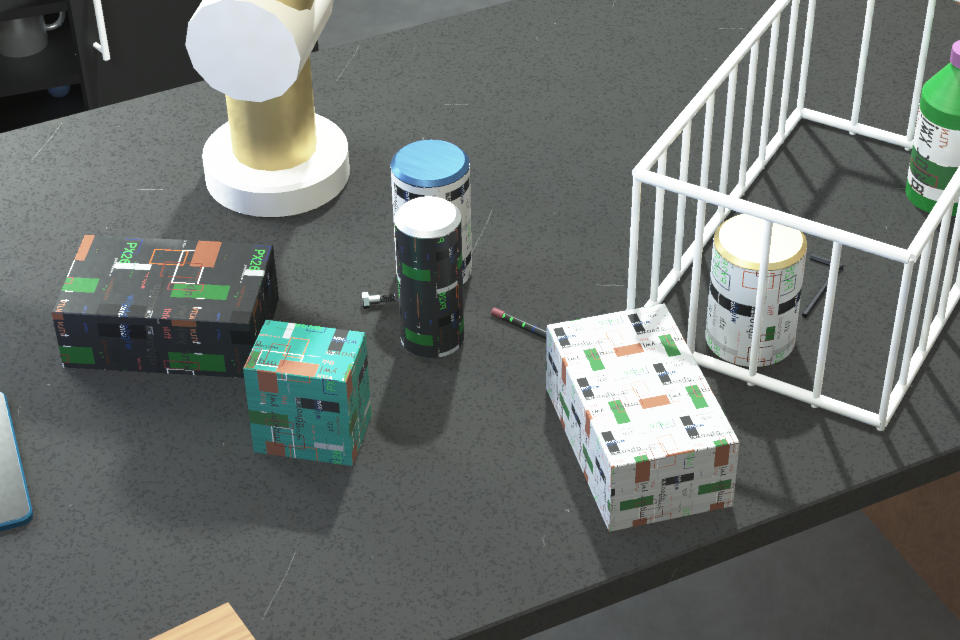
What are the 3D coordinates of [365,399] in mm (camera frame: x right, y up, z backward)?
(-90, -62, -1459)

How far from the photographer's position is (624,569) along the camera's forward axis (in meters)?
1.360

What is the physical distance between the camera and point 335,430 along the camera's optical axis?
4.668 ft

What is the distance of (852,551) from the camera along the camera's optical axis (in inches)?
95.30

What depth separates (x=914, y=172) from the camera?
1678 millimetres

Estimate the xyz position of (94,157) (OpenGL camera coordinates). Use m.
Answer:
(-0.367, 0.155, -1.768)

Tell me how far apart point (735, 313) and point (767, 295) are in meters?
0.033

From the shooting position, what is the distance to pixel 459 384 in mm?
1516

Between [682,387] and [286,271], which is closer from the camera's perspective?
[682,387]

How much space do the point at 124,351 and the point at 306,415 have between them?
0.632 ft

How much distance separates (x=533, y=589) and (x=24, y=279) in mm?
569

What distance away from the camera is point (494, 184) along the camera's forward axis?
5.662ft

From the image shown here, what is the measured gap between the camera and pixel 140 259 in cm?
154.9

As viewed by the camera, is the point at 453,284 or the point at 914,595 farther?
the point at 914,595

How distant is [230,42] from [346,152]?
178 mm

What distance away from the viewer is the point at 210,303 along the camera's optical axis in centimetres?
150.4

